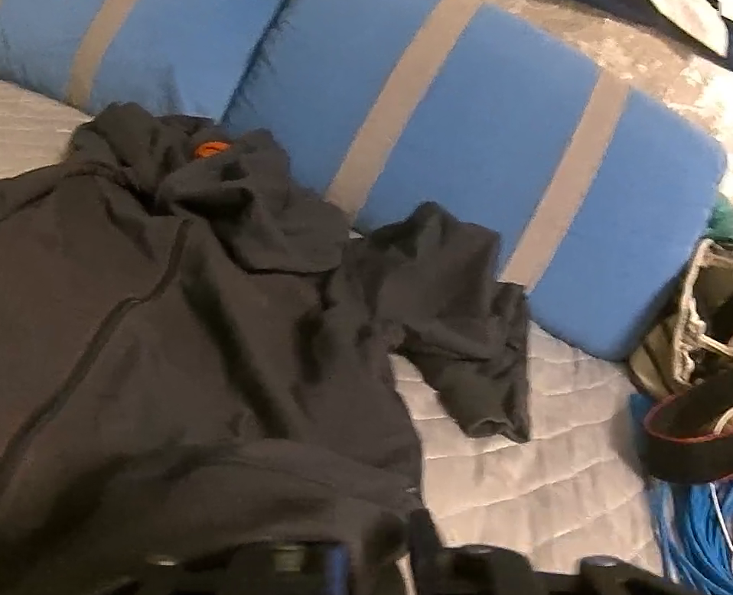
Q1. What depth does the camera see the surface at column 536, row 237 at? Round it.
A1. 64 centimeters

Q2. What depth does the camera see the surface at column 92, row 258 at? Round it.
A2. 41 centimeters

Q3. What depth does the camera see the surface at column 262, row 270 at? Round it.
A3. 49 centimeters

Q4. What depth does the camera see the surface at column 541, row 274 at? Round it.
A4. 65 centimeters

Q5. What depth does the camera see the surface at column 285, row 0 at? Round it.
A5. 66 centimeters

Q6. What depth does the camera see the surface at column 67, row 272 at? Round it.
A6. 38 centimeters

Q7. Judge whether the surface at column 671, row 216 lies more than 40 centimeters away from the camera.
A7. yep

